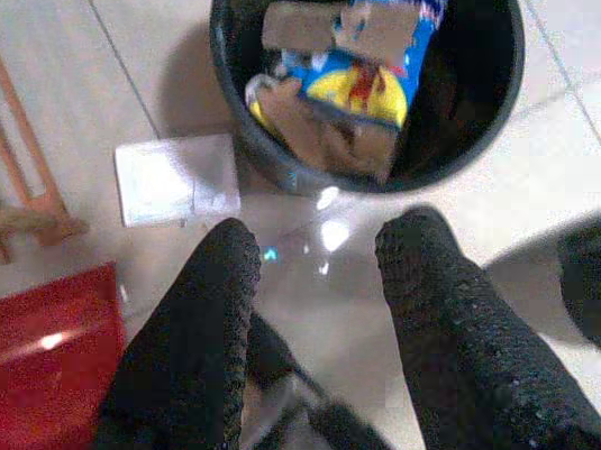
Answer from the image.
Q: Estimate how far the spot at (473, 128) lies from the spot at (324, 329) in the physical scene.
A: It comes to 32.0 centimeters.
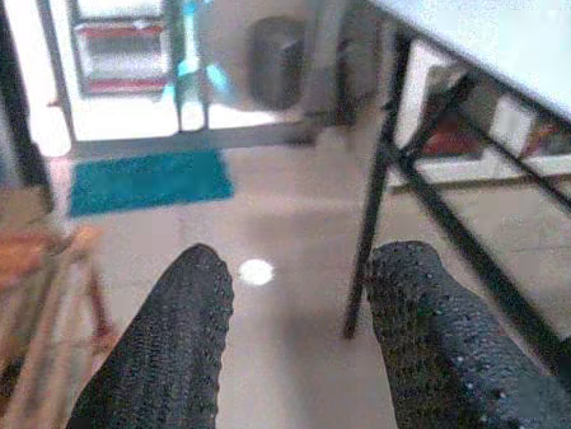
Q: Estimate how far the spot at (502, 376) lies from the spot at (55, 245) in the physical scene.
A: It comes to 66.3 centimeters.
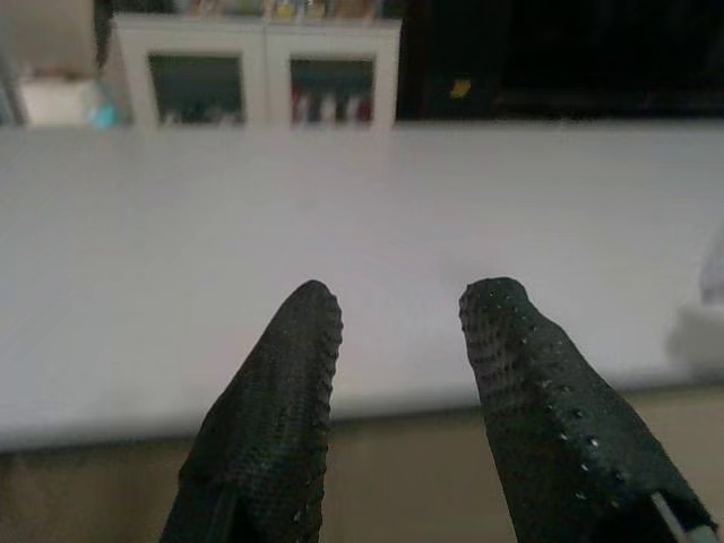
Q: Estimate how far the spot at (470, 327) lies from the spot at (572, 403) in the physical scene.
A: It comes to 3.3 centimeters.
